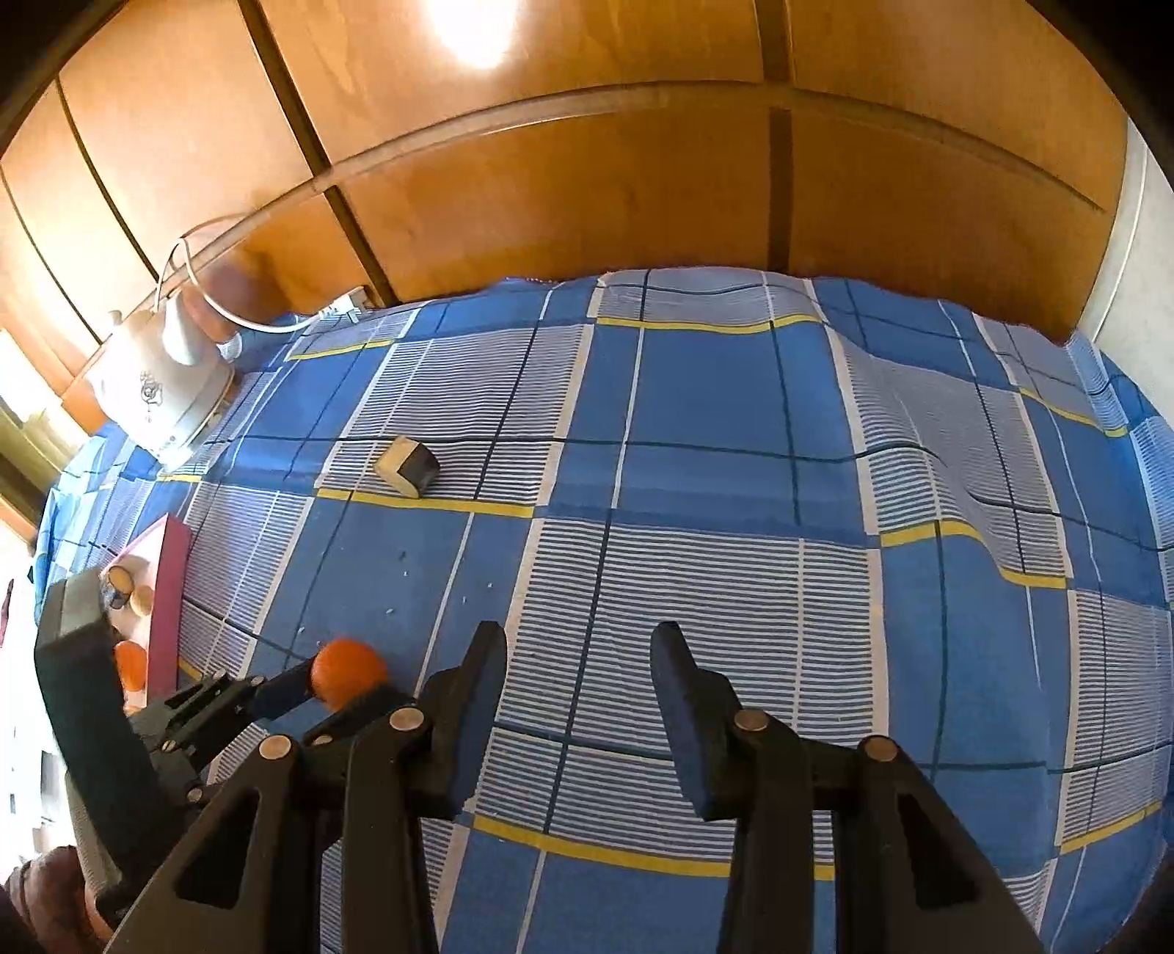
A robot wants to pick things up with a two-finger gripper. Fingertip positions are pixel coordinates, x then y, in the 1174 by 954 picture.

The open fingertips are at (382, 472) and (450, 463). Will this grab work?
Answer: Yes

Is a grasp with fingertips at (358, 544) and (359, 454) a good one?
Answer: No

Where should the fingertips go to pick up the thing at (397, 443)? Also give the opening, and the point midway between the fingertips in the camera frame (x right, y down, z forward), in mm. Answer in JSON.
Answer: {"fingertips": [[414, 432], [416, 524]], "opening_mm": 72, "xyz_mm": [-98, -22, 258]}

